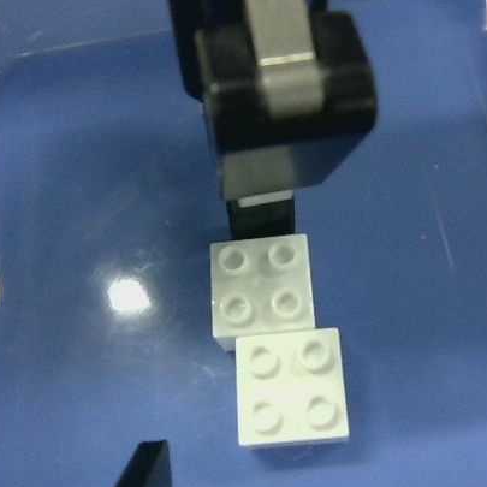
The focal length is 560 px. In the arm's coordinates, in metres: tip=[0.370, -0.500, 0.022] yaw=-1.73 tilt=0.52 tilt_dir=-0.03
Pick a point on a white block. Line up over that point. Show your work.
White block: at (291, 402)
Where the gripper would land: (338, 457)
Offset right in the picture ~ -0.012 m
Offset up in the picture ~ 0.014 m
Picture right, in the arm's axes = (cos(yaw), sin(yaw)) = (cos(-1.73), sin(-1.73)) = (-0.159, -0.987)
Picture up, in the arm's axes = (-sin(yaw), cos(yaw)) = (0.987, -0.159)
Move = offset right * picture right + offset up * picture up = -0.012 * (-0.159, -0.987) + 0.014 * (0.987, -0.159) = (0.016, 0.010) m
Target = tip + move = (0.370, -0.500) + (0.016, 0.010) = (0.386, -0.490) m
Distance to move = sqrt(0.016**2 + 0.010**2) = 0.019 m
Lined up already (within 0.02 m)? 0.019 < 0.02, so yes
